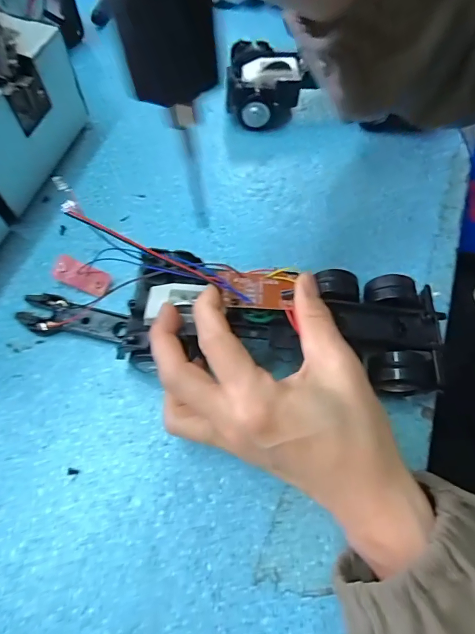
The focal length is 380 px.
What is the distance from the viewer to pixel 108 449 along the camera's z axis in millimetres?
225

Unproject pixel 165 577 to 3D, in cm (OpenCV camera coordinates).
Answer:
(-3.7, 13.4, 19.8)

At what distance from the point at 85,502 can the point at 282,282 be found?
164 millimetres

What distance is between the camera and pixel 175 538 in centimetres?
20.6

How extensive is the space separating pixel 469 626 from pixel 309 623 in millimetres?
74

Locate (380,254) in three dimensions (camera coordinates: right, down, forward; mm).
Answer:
(109, -48, 293)

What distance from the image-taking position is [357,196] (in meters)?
0.317

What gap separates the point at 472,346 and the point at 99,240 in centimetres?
32.7

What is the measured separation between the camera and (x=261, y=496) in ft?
0.711

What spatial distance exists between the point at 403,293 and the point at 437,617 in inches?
6.34

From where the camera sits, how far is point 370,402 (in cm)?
17.7

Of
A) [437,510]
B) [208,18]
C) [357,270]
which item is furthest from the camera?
[357,270]

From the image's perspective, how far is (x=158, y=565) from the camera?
20.0 cm

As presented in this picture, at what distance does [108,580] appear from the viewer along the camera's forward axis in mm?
197

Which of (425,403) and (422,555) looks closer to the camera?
(422,555)

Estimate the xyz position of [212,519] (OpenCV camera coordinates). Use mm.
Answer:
(-14, 111, 211)

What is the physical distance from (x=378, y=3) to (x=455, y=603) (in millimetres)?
254

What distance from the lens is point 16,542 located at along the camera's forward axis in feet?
0.667

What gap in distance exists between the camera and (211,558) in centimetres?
20.2

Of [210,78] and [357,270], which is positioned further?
[357,270]

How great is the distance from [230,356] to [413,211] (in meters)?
0.220

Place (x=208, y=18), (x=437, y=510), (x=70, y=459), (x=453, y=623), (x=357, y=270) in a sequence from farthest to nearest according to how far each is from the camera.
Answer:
(x=357, y=270) > (x=70, y=459) > (x=437, y=510) > (x=453, y=623) > (x=208, y=18)
